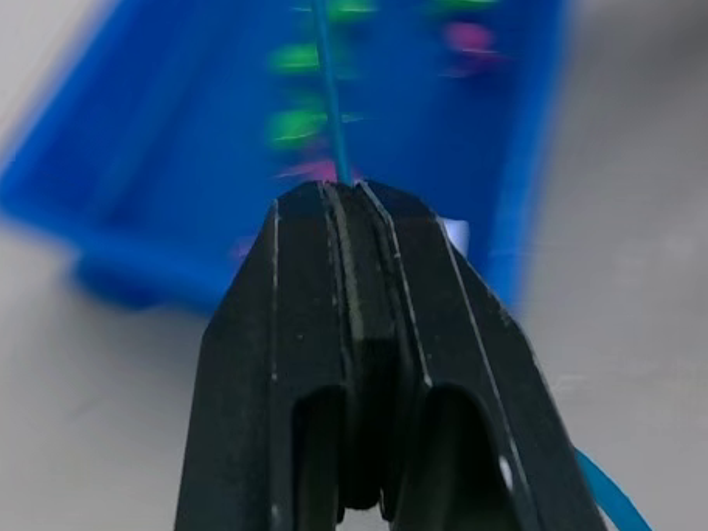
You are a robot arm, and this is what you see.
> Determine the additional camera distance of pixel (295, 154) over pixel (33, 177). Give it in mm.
56
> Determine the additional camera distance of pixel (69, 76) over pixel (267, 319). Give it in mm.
176
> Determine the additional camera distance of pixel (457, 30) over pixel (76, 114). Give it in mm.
72
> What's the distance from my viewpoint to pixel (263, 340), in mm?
61
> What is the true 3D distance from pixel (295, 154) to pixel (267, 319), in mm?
232
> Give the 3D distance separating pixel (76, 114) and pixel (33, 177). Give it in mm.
33
